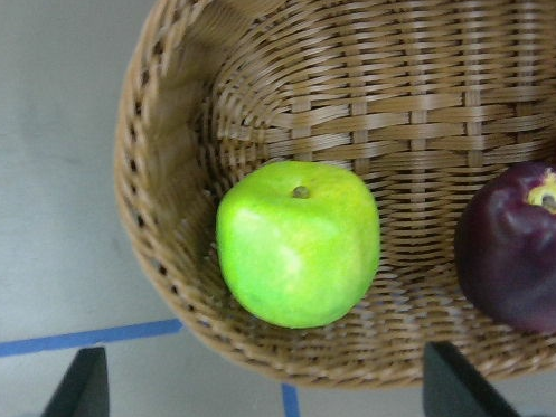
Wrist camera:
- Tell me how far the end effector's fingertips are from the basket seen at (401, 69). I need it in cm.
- The gap from the gripper tips to the basket seen at (401, 69) is around 18.8 cm.
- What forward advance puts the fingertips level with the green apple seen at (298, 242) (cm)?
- The axial distance from the jaws to the green apple seen at (298, 242) is 7.8 cm.
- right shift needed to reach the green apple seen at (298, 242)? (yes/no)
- Yes.
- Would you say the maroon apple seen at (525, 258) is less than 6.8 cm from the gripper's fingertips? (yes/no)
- No.
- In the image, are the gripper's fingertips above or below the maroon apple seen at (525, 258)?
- The gripper's fingertips appear below the maroon apple seen at (525, 258) in the image.
